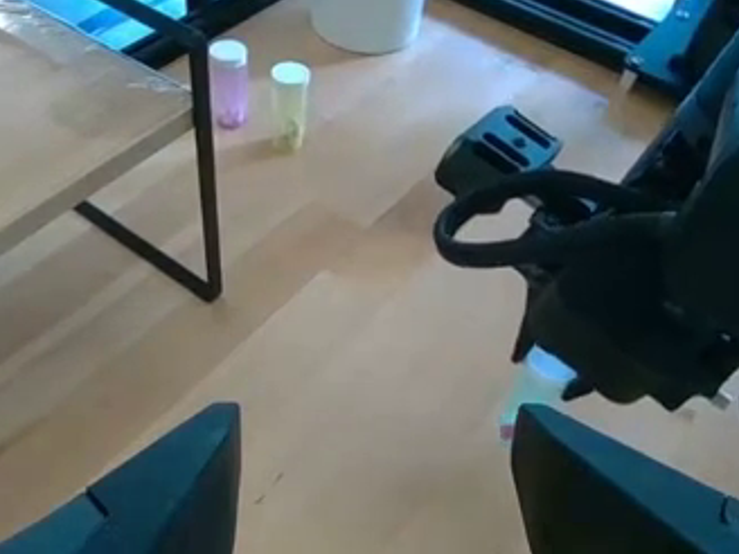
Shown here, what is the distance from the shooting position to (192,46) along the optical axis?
0.318m

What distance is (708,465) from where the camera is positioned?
1.372 ft

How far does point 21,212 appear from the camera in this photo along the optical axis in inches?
11.18

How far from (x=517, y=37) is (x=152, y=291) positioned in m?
0.438

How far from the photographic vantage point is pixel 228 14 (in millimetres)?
667

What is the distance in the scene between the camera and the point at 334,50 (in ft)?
2.157

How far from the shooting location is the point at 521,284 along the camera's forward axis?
0.493 m

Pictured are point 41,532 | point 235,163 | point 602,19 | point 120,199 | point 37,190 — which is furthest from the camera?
point 602,19

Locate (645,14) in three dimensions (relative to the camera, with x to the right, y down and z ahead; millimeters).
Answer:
(250, -239, 703)

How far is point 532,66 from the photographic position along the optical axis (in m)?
0.675

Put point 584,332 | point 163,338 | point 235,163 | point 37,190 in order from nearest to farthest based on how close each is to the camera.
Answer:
point 584,332 < point 37,190 < point 163,338 < point 235,163

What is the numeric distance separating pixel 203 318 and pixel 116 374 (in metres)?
0.064

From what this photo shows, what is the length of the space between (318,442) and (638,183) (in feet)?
0.716

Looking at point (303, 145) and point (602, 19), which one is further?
point (602, 19)

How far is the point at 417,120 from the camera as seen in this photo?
1.976ft

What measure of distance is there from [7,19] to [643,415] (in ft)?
1.357

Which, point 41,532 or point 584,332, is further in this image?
point 584,332

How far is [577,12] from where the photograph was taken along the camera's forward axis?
0.719 m

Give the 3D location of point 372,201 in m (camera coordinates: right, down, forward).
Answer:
(0.001, -0.054, 0.532)

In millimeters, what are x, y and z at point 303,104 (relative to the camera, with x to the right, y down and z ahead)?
(-49, -123, 530)

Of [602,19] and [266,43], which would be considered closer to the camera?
[266,43]

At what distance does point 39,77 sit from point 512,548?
0.330 meters

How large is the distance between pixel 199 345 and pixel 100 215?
0.429ft
